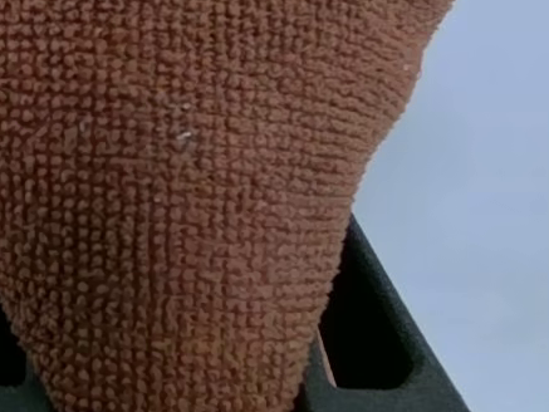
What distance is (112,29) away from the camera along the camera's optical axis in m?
0.062

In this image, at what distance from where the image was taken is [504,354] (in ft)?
1.057

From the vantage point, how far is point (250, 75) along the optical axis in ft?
0.220

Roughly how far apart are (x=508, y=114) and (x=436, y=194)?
0.120ft

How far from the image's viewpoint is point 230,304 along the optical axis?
7.0 centimetres

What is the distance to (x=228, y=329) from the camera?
0.231 feet

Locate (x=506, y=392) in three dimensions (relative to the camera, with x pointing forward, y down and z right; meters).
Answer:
(0.332, 0.068, 0.082)

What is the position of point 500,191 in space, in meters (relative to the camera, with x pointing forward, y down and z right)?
(0.285, -0.005, 0.069)

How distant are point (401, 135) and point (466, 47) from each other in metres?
0.037

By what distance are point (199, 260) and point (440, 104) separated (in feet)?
0.706

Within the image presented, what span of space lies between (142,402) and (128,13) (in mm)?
33

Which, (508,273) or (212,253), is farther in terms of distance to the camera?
(508,273)

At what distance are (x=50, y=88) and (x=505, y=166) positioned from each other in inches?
9.17

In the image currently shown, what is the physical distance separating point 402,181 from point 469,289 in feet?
0.156

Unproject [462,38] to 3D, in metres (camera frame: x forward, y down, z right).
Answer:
(0.258, -0.050, 0.053)

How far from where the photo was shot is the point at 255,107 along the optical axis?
6.8 cm

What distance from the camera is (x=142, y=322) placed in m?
0.068

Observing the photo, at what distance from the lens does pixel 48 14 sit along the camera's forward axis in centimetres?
6.1

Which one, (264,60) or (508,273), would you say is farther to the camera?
(508,273)

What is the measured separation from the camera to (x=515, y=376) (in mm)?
326
